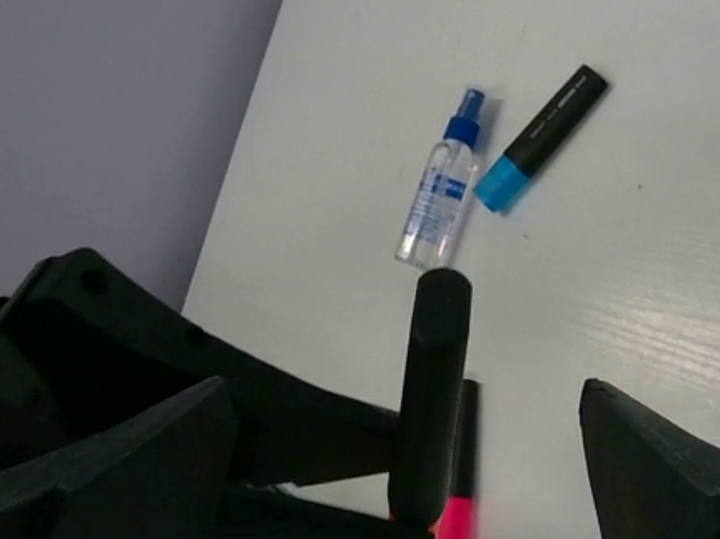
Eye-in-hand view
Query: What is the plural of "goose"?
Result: Geese
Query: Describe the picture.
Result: A black robotic gripper is seen from above a white table with a small spray bottle and markers on it.
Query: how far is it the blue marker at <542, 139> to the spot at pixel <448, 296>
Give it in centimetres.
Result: 29.7 cm
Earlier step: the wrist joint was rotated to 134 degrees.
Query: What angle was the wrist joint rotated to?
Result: 134 degrees
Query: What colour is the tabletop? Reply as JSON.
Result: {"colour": "white"}
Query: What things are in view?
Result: A clear spray bottle, a black marker with a blue end, a black and pink marker, another black stick-like object, and black gripper parts are on or above a white surface.
